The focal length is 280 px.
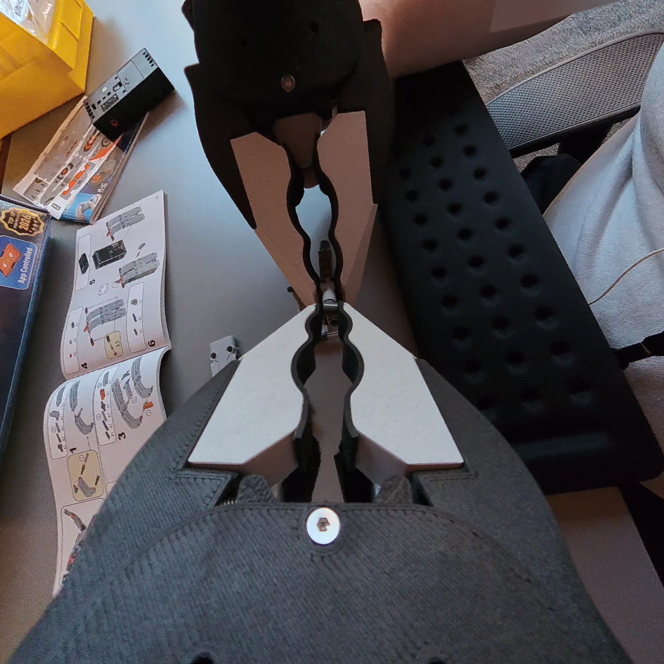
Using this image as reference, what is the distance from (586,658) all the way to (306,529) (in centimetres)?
4.2

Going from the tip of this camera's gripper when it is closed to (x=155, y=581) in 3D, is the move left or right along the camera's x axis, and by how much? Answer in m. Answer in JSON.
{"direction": "left", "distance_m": 0.027}

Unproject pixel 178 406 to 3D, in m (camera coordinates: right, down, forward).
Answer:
(-0.131, 0.063, 0.238)

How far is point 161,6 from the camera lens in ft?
1.335

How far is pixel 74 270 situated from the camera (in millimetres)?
319

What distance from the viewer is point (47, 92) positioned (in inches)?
15.59

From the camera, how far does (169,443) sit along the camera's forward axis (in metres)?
0.069

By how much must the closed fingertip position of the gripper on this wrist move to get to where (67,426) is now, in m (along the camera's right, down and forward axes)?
(-0.230, 0.097, 0.091)

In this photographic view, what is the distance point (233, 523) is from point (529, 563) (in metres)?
0.053

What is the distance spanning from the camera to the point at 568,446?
0.479 feet

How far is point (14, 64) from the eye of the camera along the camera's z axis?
14.23 inches

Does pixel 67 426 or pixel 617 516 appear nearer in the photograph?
pixel 617 516

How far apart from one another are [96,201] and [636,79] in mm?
608

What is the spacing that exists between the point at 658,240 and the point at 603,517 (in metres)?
0.156

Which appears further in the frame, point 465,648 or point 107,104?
point 107,104

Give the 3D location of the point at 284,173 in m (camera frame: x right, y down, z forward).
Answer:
(-0.023, -0.077, 0.135)

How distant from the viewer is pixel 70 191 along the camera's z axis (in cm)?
34.9

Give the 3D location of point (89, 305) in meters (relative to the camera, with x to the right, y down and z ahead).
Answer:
(-0.252, -0.028, 0.290)

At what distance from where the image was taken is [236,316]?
245 mm

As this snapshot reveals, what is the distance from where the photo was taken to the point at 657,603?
0.449ft

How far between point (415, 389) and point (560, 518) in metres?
0.151

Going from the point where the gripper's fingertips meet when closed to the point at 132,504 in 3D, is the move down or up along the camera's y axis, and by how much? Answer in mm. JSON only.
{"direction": "down", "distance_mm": 50}

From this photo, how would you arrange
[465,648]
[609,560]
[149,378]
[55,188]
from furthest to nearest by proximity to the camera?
[55,188] → [149,378] → [609,560] → [465,648]

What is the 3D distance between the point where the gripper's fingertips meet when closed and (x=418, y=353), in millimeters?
80

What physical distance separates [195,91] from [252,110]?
0.084ft

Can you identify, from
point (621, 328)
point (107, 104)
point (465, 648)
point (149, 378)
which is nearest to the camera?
point (465, 648)

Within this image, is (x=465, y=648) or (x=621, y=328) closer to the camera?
(x=465, y=648)
